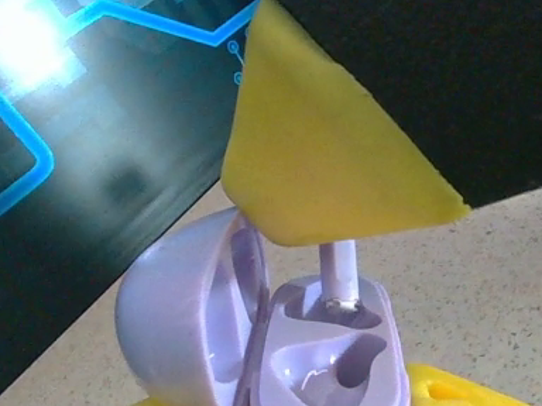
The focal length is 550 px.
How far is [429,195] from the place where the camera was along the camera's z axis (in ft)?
0.205

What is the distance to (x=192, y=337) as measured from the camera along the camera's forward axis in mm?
70

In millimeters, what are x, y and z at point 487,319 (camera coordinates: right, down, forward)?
(144, 78, 353)

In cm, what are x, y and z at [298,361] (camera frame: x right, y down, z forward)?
(0.4, 2.3, 7.9)

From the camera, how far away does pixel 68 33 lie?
2.046 ft

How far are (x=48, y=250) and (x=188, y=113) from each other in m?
0.235

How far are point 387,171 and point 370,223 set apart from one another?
11mm

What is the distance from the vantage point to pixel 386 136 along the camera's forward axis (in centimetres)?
6.2

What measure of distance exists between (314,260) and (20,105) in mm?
351

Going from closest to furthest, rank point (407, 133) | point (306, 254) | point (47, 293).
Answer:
point (407, 133) < point (306, 254) < point (47, 293)

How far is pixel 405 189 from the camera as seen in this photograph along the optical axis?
0.210 ft

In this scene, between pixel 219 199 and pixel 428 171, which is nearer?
pixel 428 171

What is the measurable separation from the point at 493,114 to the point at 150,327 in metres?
0.050

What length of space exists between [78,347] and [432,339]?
0.388 metres

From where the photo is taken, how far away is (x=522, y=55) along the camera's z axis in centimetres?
5.3

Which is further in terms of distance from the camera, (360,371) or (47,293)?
(47,293)

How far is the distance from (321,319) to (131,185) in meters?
0.617

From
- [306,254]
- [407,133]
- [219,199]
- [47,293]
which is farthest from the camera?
[219,199]

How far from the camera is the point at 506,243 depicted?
1.301ft

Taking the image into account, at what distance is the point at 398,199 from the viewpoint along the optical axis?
0.066m

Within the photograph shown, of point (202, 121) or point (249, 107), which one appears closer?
point (249, 107)

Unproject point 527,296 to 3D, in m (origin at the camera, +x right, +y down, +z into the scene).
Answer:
(0.170, 0.063, 0.351)

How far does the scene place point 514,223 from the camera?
407mm
